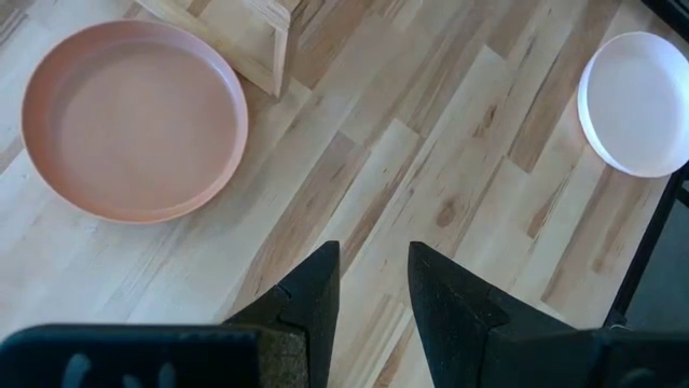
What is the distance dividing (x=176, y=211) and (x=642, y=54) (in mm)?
613

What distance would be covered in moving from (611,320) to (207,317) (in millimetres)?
478

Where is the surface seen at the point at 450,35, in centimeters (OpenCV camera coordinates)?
(12.4, -18.7, 40.9)

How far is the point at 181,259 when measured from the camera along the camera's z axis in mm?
331

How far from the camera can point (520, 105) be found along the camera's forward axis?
422 mm

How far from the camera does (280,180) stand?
0.356m

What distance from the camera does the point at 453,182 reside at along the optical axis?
396 millimetres

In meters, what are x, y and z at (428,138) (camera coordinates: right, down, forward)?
(0.095, -0.062, 0.393)

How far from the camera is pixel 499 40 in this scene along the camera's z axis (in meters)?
0.423

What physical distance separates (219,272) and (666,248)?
0.563m

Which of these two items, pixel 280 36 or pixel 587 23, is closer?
pixel 280 36

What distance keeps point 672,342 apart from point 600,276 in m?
0.495

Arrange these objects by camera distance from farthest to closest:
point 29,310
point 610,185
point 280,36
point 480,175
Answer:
point 610,185, point 480,175, point 29,310, point 280,36

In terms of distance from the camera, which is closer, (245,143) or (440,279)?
(440,279)

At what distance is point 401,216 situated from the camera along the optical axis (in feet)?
1.247

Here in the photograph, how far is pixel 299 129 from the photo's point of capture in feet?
1.192

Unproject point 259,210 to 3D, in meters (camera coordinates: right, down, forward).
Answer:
(-0.085, 0.017, 0.349)

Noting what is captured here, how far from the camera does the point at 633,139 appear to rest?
0.454m

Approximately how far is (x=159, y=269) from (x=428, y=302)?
0.311m

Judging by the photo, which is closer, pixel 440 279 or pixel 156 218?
pixel 440 279

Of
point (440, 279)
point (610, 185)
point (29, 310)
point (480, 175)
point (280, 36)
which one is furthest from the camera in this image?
point (610, 185)

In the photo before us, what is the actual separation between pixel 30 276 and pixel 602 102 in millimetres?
655

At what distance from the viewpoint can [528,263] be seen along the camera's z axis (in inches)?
16.11
